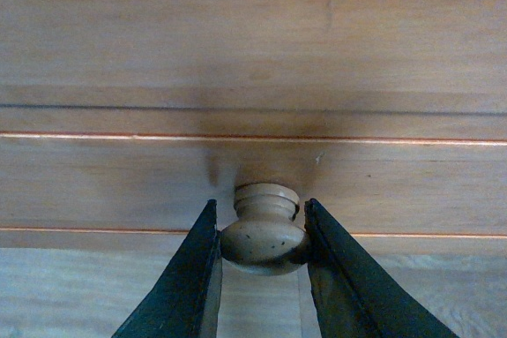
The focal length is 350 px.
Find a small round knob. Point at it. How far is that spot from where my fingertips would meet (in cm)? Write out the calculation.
Where the fingertips would meet: at (252, 209), depth ≈ 10.0 cm
Small round knob: at (263, 243), depth ≈ 8.2 cm
Forward = object depth − fingertip depth = 8.2 − 10.0 = -1.8 cm
Right of the fingertips ≈ 0.1 cm
Down from the fingertips ≈ 0.4 cm
Total distance = √(forward² + right² + down²) = √((-1.8)² + 0.1² + 0.4²) = 1.8 cm
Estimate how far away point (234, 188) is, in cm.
9.4
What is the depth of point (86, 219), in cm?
11.7
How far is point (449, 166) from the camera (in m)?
0.081
